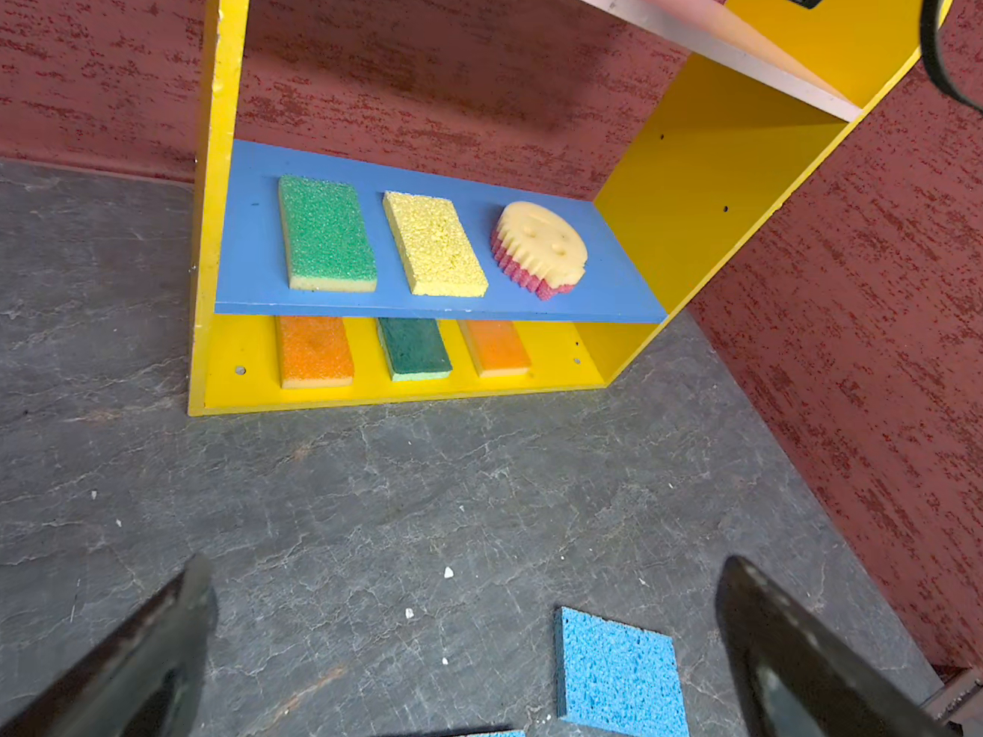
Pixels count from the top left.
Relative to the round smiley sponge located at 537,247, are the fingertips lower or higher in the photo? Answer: The fingertips are lower in the photo.
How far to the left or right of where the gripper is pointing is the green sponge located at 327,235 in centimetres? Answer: 11.2cm to the left, roughly.
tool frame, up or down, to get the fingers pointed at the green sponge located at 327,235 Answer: In the gripper's frame, the vertical direction toward the green sponge located at 327,235 is down.
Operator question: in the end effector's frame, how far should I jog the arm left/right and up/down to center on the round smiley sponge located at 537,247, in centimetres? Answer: The gripper should go 7.9cm to the right and 9.8cm down.
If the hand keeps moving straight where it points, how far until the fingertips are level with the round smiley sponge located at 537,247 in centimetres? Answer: About 42.0cm along the axis.
